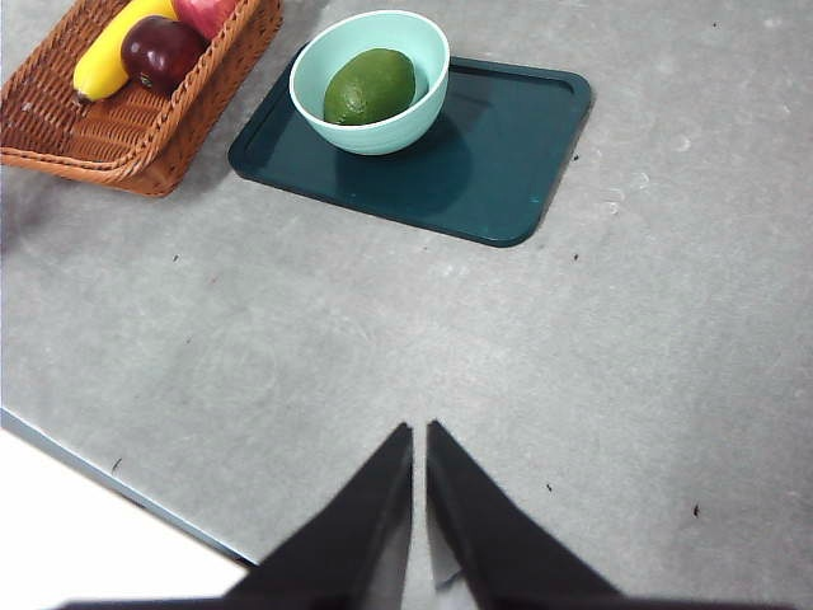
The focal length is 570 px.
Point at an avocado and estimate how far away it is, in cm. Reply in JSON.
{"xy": [370, 85], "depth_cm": 41.4}
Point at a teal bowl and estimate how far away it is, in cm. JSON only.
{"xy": [422, 54], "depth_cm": 43.6}
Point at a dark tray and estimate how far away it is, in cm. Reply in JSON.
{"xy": [508, 153], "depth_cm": 42.6}
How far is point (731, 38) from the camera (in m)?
0.443
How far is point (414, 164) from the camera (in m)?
0.440
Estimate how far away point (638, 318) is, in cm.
35.2
